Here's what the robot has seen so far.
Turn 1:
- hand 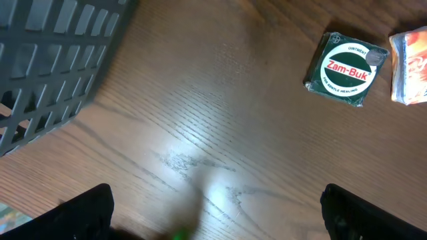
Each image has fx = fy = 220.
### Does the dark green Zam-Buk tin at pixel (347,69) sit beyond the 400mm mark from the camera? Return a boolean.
False

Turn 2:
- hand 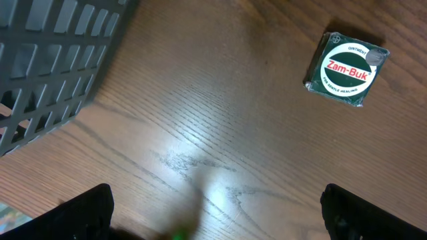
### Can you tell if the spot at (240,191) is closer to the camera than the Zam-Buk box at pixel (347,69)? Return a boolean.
False

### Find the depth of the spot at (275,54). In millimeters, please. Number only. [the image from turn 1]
257

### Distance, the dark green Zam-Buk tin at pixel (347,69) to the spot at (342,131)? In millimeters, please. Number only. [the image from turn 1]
83

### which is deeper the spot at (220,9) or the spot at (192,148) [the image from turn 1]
spot at (192,148)

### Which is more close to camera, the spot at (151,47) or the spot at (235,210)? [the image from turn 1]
spot at (151,47)

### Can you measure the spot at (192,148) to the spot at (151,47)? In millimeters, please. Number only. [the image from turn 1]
143

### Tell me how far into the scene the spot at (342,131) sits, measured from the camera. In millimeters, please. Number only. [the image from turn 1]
269

